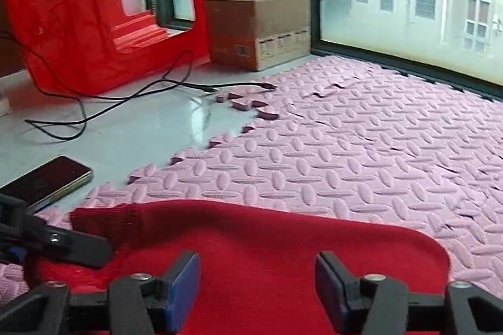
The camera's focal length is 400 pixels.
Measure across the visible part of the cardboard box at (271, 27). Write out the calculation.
True size: about 21.7 cm
Endpoints: (208, 34), (310, 23)
Apparent size = sqrt((310 - 208)^2 + (34 - 23)^2) = 103 px
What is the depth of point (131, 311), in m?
0.076
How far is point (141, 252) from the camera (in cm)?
23.2
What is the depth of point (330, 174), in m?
0.397
